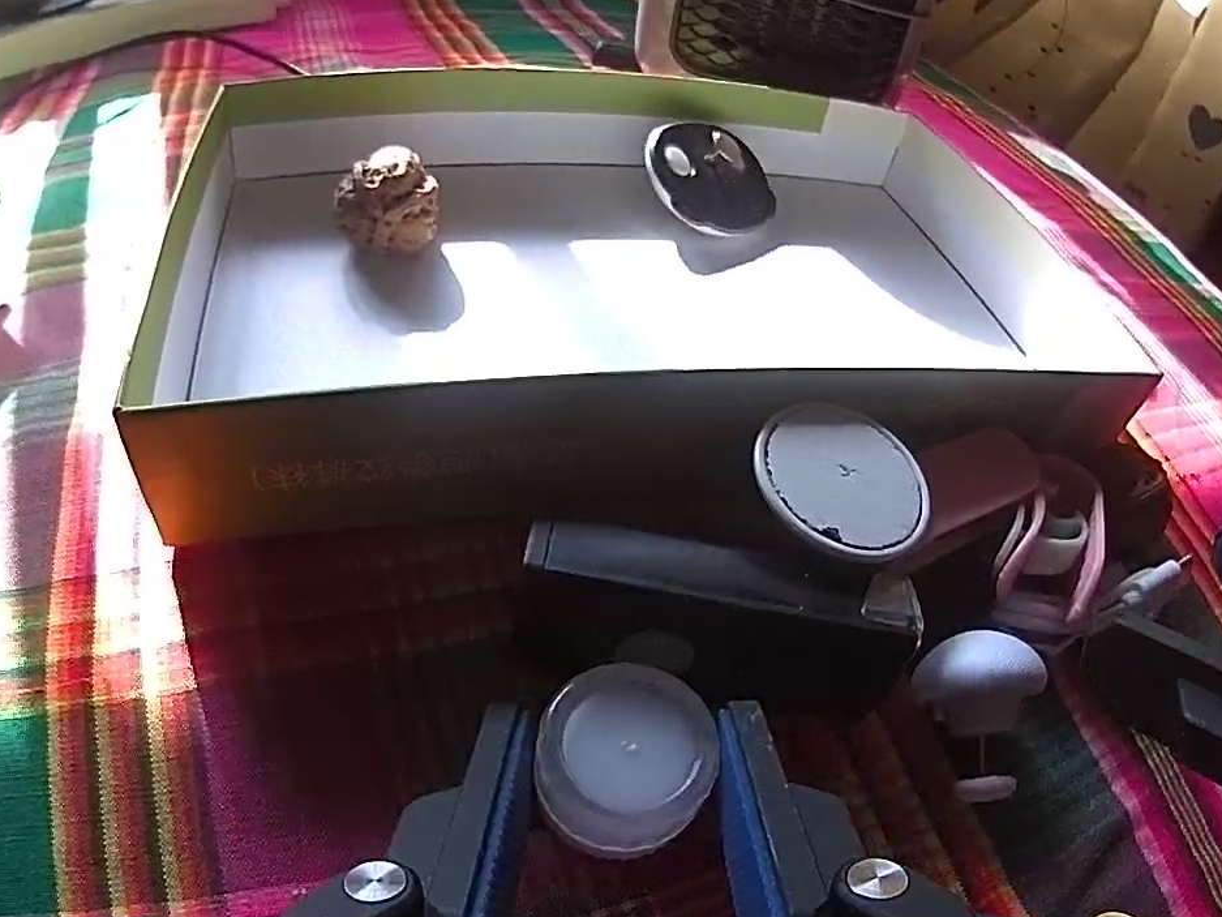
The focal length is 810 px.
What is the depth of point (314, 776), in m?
0.12
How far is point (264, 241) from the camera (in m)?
0.20
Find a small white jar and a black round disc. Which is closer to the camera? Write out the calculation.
Small white jar: at (625, 767), depth ≈ 11.0 cm
Black round disc: at (710, 178), depth ≈ 22.6 cm
Comparison: 11.0 < 22.6
Closer to the camera: small white jar
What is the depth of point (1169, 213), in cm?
71.8
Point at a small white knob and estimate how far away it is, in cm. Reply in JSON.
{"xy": [981, 673], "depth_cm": 12.8}
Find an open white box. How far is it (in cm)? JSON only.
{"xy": [1027, 399], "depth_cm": 16.7}
